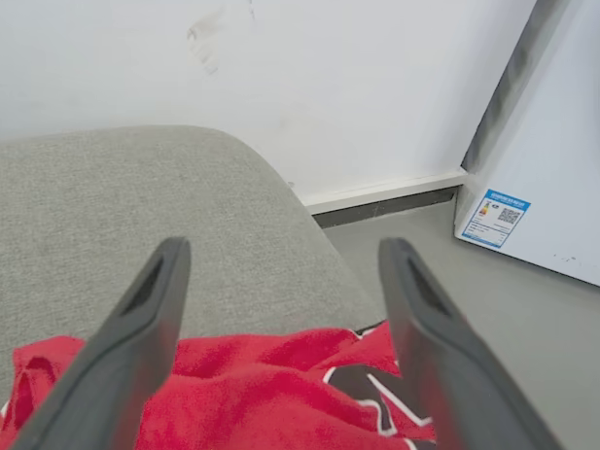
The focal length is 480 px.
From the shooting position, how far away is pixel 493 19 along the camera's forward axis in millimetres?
691

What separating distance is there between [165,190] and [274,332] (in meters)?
0.138

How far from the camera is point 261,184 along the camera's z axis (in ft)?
1.227

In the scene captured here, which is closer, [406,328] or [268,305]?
[406,328]

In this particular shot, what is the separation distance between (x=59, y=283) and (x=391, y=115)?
22.89 inches

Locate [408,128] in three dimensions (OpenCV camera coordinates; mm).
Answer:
(172, -154, 761)

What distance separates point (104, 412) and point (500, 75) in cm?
82.9

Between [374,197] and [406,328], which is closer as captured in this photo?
[406,328]

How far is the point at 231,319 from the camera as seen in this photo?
25.6 cm

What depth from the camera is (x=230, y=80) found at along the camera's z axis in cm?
57.4

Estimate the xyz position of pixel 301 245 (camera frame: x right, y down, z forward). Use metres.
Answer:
(0.001, 0.014, 0.324)

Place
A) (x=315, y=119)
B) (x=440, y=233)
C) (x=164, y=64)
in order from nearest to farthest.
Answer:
(x=164, y=64)
(x=315, y=119)
(x=440, y=233)

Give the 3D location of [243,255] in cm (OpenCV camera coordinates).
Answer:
(-3.6, 1.9, 29.8)

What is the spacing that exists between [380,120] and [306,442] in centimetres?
61.9

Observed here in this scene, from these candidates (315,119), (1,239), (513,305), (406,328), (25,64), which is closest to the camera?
(406,328)

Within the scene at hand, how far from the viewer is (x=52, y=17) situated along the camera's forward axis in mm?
449

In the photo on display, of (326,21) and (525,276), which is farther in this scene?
(525,276)

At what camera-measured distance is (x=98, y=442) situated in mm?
65

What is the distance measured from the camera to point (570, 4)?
58.9cm

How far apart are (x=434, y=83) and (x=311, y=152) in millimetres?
214

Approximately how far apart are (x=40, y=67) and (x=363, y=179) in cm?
49.7

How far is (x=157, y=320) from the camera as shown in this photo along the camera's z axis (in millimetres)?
84

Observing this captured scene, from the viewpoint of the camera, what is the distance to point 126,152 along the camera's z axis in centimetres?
36.4
